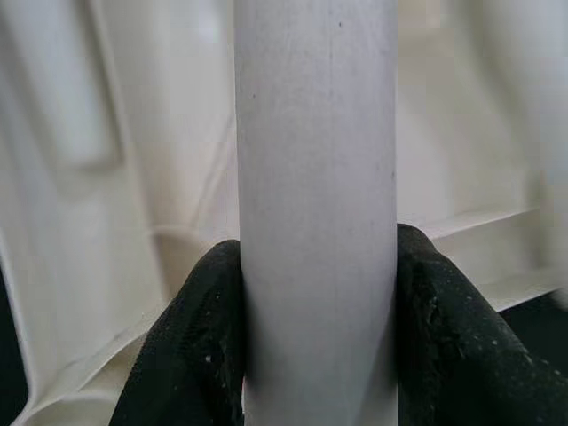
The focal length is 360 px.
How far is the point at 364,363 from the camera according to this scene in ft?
0.222

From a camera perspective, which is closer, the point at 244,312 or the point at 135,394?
the point at 135,394

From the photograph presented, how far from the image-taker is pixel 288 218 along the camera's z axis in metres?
0.066

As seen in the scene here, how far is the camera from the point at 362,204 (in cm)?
6.6

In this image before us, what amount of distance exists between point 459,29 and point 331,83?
157mm

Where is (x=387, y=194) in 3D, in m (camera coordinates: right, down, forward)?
(0.020, -0.003, 0.069)

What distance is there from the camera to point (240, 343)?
0.074 meters

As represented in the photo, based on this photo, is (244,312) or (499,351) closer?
(499,351)

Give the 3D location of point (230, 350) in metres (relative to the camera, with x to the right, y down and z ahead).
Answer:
(-0.010, 0.026, 0.067)

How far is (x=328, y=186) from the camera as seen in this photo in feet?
0.212

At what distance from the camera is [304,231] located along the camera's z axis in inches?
2.58

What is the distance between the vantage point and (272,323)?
0.229ft

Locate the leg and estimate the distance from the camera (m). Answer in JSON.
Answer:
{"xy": [315, 177], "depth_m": 0.065}

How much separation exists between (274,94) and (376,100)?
0.74 inches

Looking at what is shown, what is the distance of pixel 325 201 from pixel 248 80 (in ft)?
0.089

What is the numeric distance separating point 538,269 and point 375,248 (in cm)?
17.8

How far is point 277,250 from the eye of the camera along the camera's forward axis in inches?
2.64
